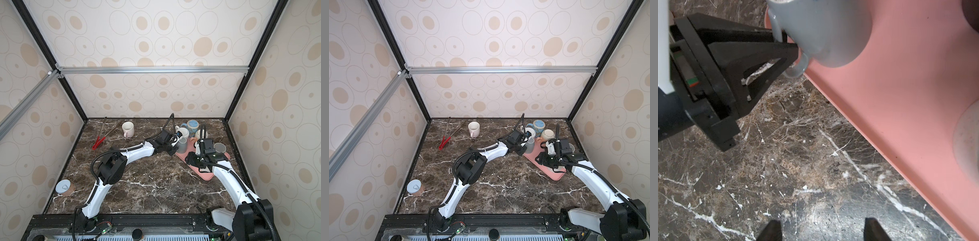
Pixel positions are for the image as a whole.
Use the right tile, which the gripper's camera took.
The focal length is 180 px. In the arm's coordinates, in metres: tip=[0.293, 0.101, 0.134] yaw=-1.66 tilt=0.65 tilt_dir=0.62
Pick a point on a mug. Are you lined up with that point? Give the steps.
Mug: at (816, 15)
Spot straight below the gripper: (868, 174)
Offset right in the picture ≈ -0.022 m
Offset up in the picture ≈ 0.131 m
Picture right, in the arm's axes = (cos(yaw), sin(yaw)) = (cos(-1.66), sin(-1.66)) = (-0.089, -0.996)
Picture up, in the arm's axes = (-sin(yaw), cos(yaw)) = (0.996, -0.089)
Move = offset right × picture right + offset up × picture up = -0.022 × (-0.089, -0.996) + 0.131 × (0.996, -0.089) = (0.132, 0.010) m
New position = tip + move = (0.293, 0.101) + (0.132, 0.010) = (0.425, 0.111) m
Distance to move = √(0.132² + 0.010²) = 0.132 m
Lined up (within 0.02 m)? 0.132 ≥ 0.02, so no
